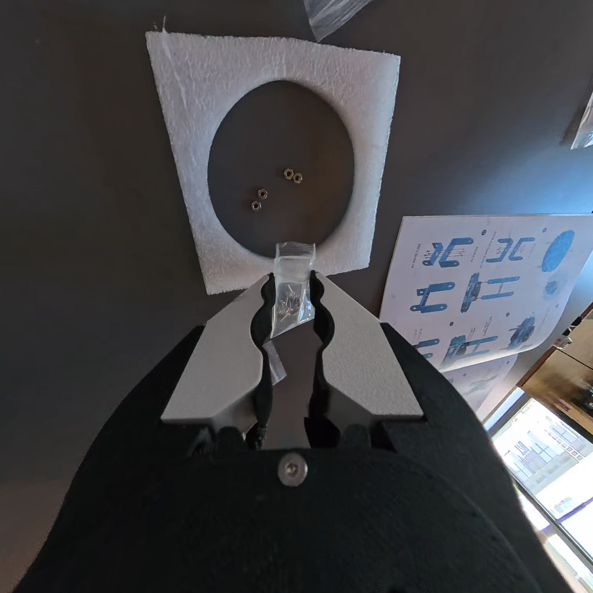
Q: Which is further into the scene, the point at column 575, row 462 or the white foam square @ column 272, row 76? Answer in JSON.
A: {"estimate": "point at column 575, row 462"}
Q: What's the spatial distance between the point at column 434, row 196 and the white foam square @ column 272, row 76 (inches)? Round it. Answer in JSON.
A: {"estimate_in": 6}
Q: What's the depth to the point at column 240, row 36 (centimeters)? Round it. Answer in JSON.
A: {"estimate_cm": 11}
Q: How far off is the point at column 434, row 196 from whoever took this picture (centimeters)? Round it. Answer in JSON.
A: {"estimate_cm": 19}
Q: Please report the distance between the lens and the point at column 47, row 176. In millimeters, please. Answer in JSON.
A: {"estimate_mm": 115}
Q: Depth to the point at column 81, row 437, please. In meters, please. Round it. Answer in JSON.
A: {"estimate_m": 0.20}
